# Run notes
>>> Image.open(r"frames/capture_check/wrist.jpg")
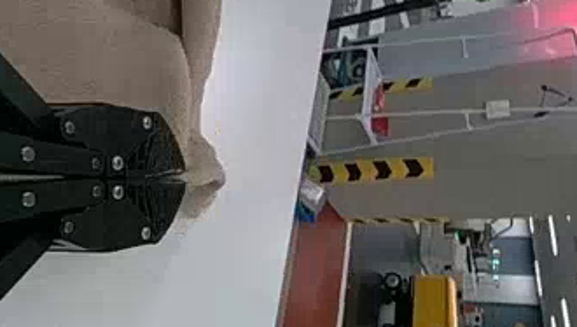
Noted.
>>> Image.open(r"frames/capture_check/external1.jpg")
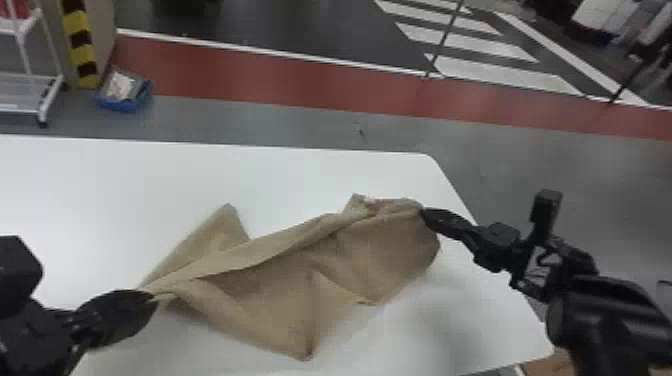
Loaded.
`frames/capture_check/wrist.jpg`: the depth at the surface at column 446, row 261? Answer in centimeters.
602

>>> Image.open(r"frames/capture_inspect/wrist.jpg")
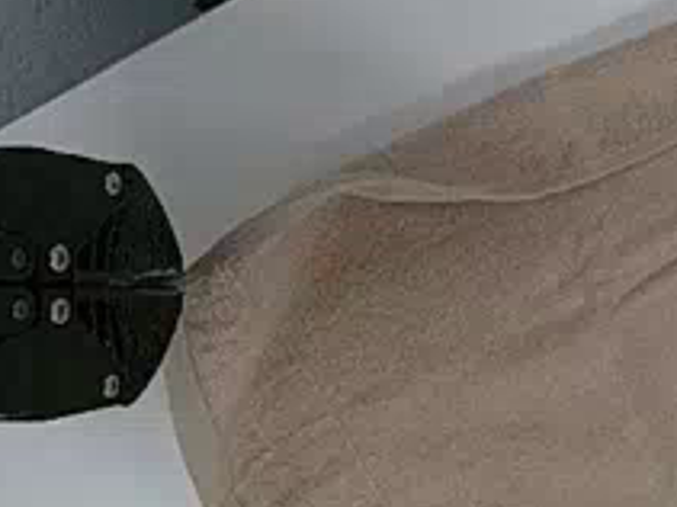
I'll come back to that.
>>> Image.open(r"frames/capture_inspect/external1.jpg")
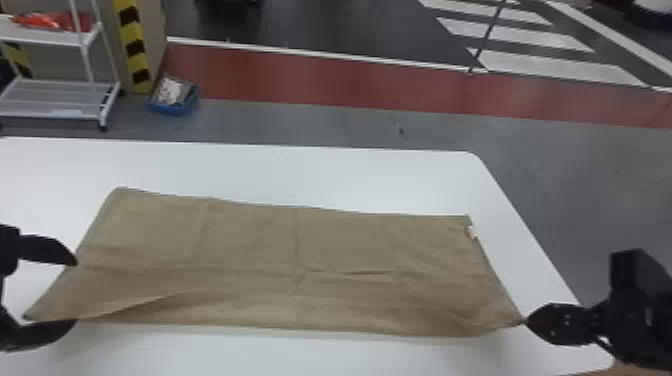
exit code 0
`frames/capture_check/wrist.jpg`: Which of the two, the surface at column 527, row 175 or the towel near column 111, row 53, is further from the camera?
surface at column 527, row 175

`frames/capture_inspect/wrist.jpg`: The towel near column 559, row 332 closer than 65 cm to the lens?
yes

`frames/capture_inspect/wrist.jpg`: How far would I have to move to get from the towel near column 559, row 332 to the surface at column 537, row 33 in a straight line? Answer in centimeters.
14

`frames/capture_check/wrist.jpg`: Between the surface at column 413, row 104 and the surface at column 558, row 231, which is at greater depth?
surface at column 558, row 231

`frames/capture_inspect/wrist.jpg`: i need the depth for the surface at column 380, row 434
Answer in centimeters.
33

